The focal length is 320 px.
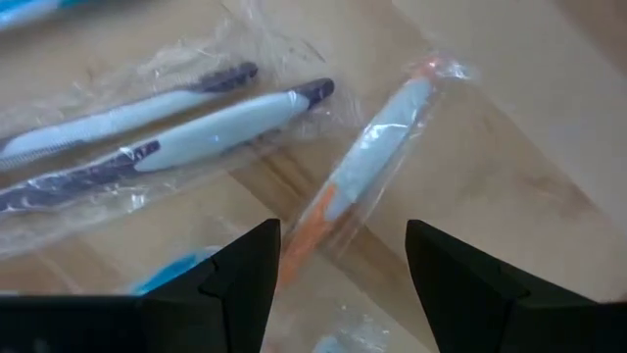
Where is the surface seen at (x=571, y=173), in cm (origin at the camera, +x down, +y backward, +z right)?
(-0.2, -12.4, 10.1)

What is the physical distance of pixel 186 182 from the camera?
11.4cm

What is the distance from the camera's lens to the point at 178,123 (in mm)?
111

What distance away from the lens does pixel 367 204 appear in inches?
4.66

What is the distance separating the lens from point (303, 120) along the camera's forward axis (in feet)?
0.380

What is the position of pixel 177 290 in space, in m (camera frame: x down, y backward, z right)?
(0.021, -0.060, -0.026)

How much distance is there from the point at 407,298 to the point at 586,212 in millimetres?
79

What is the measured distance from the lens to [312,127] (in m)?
0.116

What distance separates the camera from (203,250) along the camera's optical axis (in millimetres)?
115

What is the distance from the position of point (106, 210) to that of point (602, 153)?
18.9 cm

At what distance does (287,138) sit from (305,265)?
4.7cm

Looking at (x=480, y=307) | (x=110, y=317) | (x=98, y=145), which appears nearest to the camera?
(x=110, y=317)

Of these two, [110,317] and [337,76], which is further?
[337,76]

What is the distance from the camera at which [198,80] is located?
0.367 ft

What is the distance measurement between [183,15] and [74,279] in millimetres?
101

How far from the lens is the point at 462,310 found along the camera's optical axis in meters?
0.073

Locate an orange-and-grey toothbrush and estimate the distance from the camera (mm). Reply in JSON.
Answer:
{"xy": [364, 181], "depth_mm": 117}

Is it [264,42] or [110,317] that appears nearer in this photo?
[110,317]
